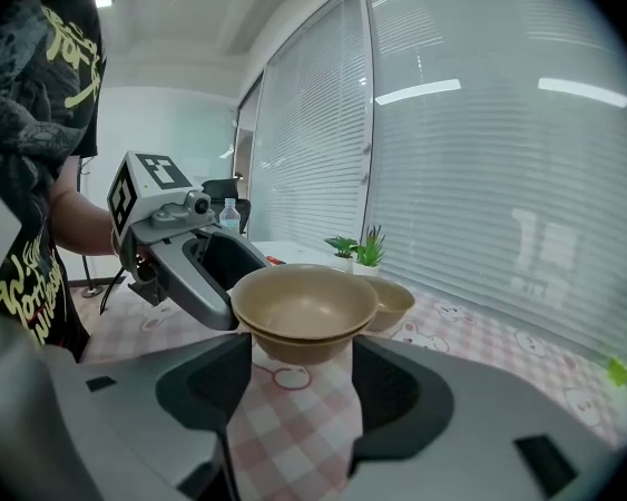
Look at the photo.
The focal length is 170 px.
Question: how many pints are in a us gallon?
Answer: there are 8 pints in a us gallon.

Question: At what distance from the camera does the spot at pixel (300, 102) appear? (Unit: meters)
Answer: About 0.739 m.

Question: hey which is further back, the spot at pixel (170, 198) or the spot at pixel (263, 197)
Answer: The spot at pixel (263, 197).

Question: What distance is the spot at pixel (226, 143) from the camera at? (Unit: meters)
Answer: About 1.725 m.

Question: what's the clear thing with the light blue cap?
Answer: it's a plastic bottle.

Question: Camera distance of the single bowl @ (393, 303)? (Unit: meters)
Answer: About 0.260 m.

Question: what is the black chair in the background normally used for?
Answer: it's normally used for sitting on, like at a desk.

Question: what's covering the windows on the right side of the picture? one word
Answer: blinds

